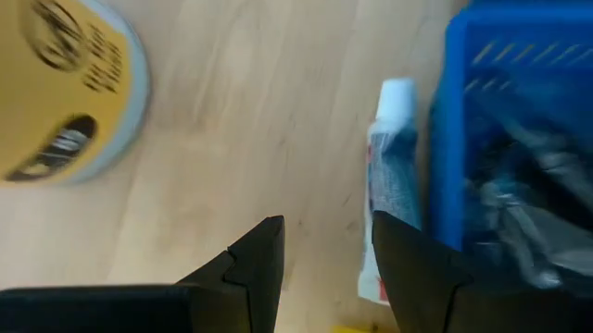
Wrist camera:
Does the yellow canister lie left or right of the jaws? left
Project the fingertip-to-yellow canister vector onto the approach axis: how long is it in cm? 2.1
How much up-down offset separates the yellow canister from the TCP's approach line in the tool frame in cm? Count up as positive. 4.6
